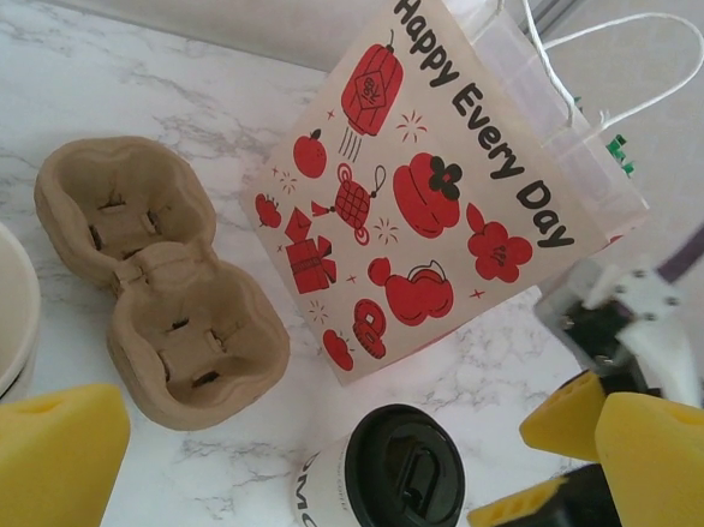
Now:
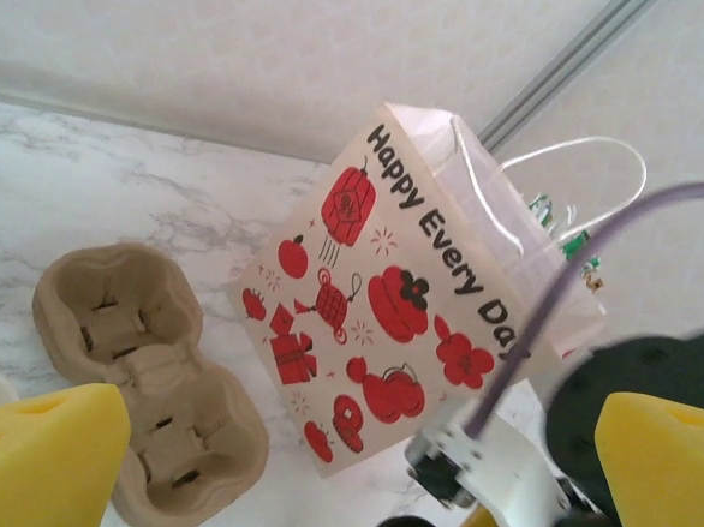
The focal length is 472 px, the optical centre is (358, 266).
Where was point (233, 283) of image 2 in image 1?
[245, 191]
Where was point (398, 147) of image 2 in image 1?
[429, 15]
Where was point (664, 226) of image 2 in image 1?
[700, 137]
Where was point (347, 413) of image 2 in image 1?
[369, 318]
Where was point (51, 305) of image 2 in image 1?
[54, 196]
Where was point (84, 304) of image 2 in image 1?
[90, 201]
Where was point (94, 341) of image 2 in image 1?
[102, 240]
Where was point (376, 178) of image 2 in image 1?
[404, 54]
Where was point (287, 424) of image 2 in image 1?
[305, 333]
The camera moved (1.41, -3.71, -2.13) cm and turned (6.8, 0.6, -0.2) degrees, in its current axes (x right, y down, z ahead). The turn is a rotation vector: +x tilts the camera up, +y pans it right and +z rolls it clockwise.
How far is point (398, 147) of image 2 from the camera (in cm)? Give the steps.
Match in image 1: (429, 15)
Lens distortion: small
Corrected for the turn = (429, 15) rotated by (-6.8, -0.6, 0.2) degrees = (421, 83)
Disparity in y = 83 − 147 = -64 px
Pixels from centre = 83 − 266 = -183 px
Depth = (focal length × move down − pixels from centre × move ahead) / disparity = (472 × (-3.71) − (-183) × (-2.13)) / (-64) = (-1751.12 − 389.79) / (-64) = -2140.91 / (-64) = 33.5 cm
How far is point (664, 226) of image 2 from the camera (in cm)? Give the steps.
Match in image 1: (700, 137)
Lens distortion: small
Corrected for the turn = (700, 137) rotated by (-6.8, -0.6, 0.2) degrees = (685, 197)
Disparity in y = 197 − 226 = -29 px
Pixels from centre = 197 − 266 = -69 px
Depth = (focal length × move down − pixels from centre × move ahead) / disparity = (472 × (-3.71) − (-69) × (-2.13)) / (-29) = (-1751.12 − 146.97) / (-29) = -1898.09 / (-29) = 65.5 cm
